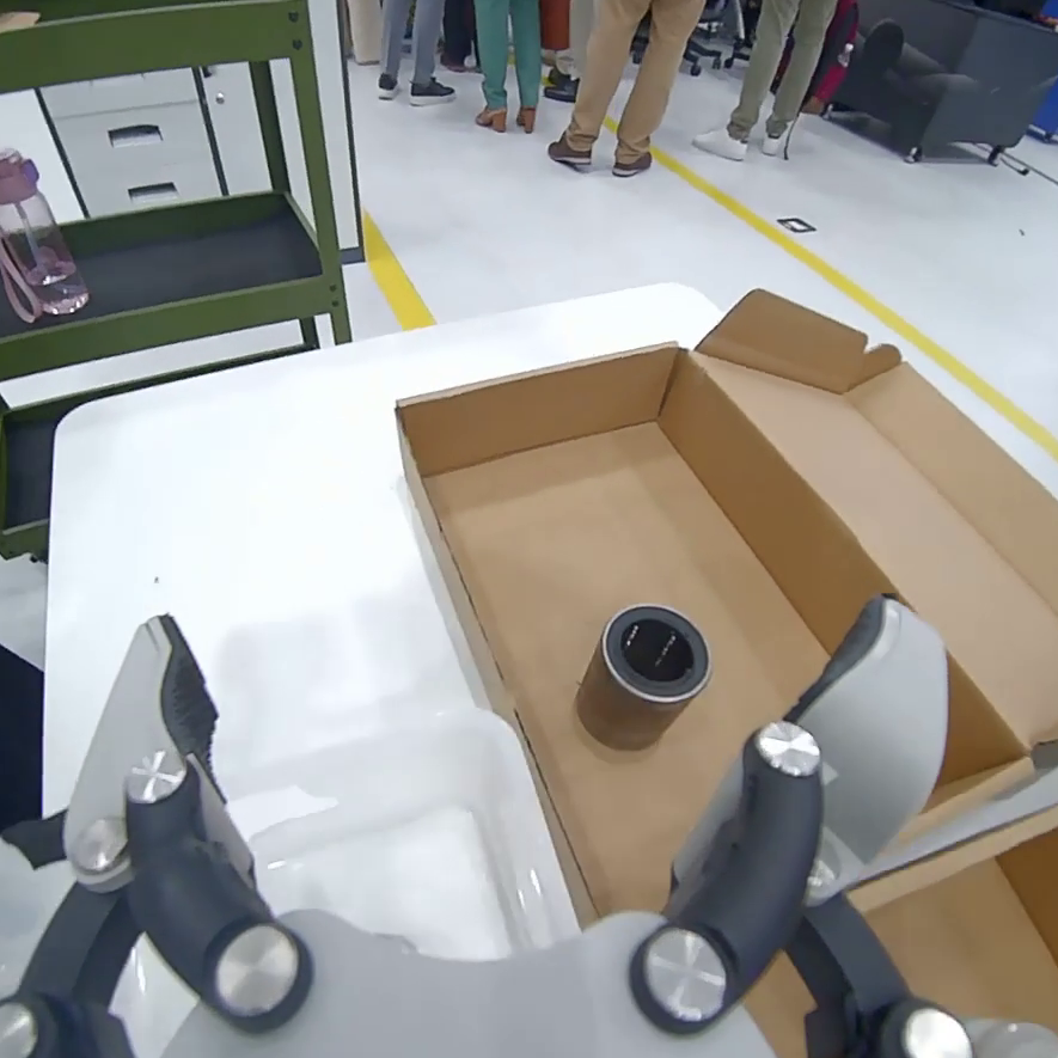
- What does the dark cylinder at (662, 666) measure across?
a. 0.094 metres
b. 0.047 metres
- b
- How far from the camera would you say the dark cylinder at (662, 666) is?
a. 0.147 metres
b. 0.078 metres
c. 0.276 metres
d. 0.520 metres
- c
